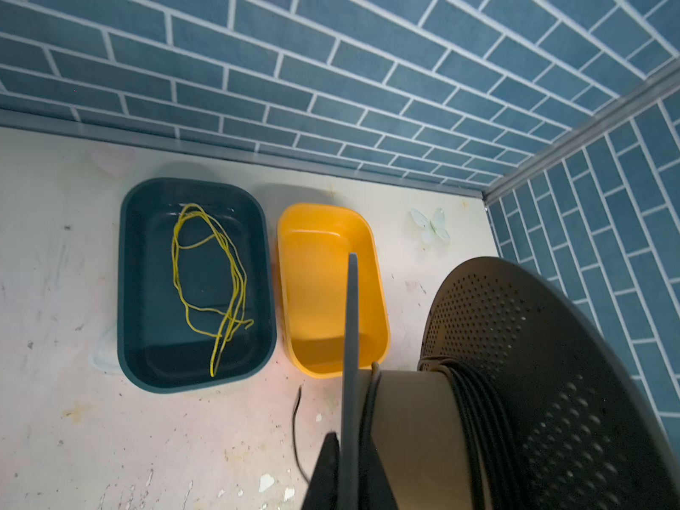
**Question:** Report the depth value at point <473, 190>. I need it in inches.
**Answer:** 31.3 in.

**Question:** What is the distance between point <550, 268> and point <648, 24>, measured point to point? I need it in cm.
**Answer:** Just about 43.0 cm.

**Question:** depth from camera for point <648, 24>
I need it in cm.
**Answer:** That's 43.4 cm.

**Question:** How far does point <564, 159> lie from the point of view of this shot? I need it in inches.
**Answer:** I'd estimate 26.4 in.

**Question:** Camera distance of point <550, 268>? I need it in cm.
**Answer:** Roughly 68.4 cm from the viewpoint.

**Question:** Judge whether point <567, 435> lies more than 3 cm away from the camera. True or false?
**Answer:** true

